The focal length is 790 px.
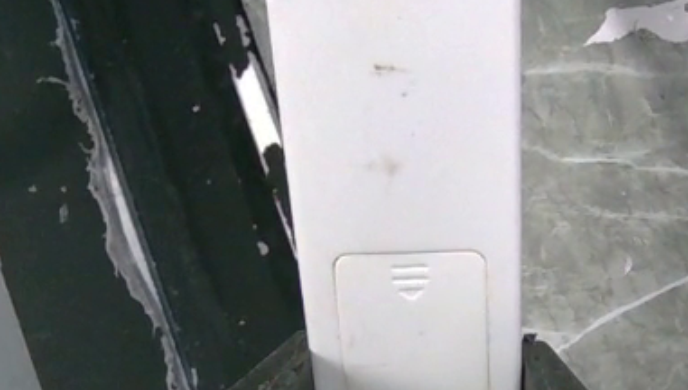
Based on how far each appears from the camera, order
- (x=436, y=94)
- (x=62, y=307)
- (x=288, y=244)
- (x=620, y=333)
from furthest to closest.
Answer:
(x=62, y=307), (x=288, y=244), (x=620, y=333), (x=436, y=94)

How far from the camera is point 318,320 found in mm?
125

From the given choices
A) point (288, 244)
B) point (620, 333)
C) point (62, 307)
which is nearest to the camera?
point (620, 333)

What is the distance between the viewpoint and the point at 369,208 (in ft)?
0.389

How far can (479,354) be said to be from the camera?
0.123 meters

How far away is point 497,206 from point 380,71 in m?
0.026

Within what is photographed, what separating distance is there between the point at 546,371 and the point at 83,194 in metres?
0.213

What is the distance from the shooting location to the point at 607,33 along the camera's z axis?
0.239 meters

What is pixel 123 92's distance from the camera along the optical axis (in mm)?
292

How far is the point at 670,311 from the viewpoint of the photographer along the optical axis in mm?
227

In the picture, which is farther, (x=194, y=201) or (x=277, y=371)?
(x=194, y=201)

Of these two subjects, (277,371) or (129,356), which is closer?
(277,371)

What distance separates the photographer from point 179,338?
0.278m

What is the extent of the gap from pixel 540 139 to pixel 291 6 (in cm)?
15.0

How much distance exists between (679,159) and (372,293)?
147 mm

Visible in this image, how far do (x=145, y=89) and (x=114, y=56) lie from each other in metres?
0.017

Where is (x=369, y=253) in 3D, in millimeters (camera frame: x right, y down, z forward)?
(4, 9, 121)

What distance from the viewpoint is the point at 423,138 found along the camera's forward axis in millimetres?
114

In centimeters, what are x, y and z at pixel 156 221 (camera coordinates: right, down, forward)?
(-6.4, 1.0, 28.5)

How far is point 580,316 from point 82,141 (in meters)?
0.182

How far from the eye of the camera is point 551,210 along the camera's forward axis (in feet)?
0.792

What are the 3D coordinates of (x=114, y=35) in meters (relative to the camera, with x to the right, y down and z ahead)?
(-0.079, -0.056, 0.295)

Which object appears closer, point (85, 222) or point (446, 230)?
point (446, 230)
